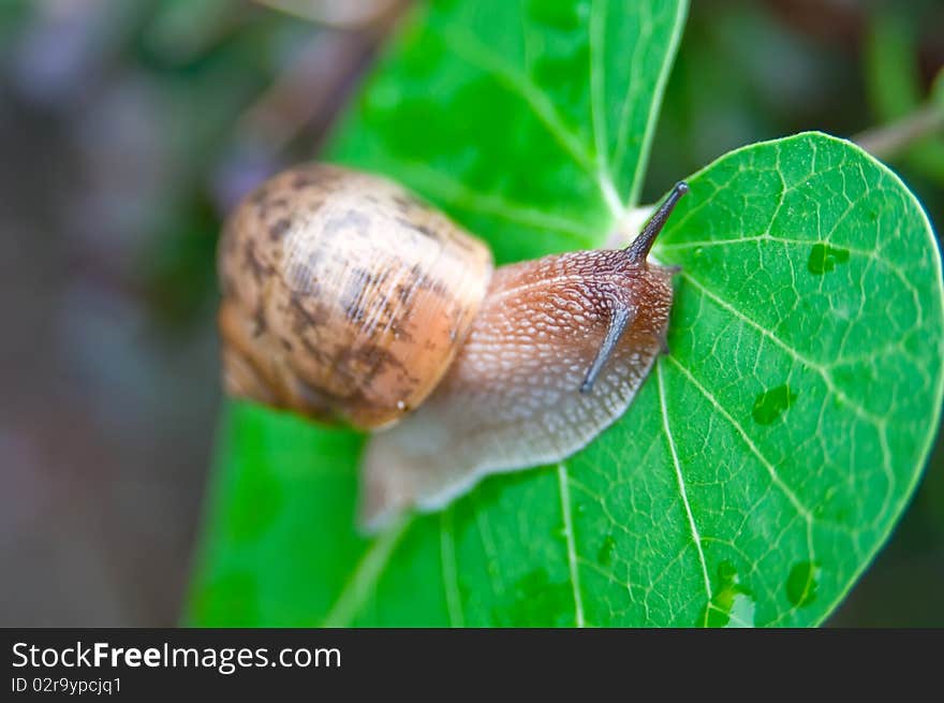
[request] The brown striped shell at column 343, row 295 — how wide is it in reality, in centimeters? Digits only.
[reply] 2.5
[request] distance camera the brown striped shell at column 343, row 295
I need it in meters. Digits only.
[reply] 0.129
